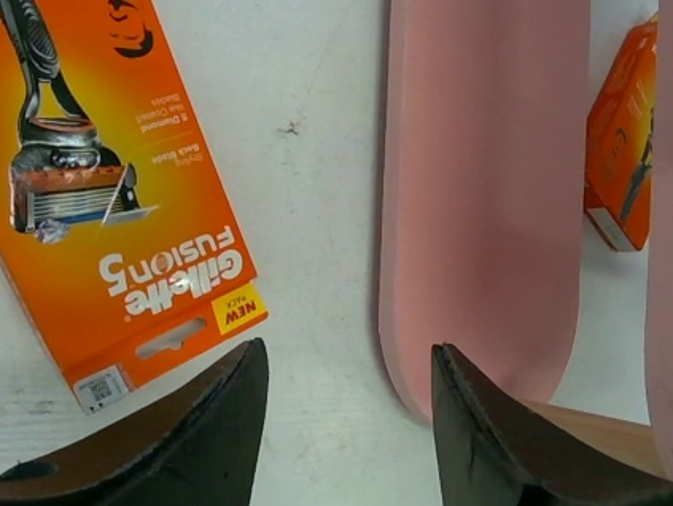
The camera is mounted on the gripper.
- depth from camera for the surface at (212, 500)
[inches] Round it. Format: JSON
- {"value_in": 4}
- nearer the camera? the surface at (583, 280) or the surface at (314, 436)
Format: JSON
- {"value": "surface at (314, 436)"}
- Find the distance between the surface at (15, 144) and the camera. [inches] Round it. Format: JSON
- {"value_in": 10}
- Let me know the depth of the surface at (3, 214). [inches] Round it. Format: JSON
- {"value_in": 10}
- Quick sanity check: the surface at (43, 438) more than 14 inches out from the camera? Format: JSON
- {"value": false}
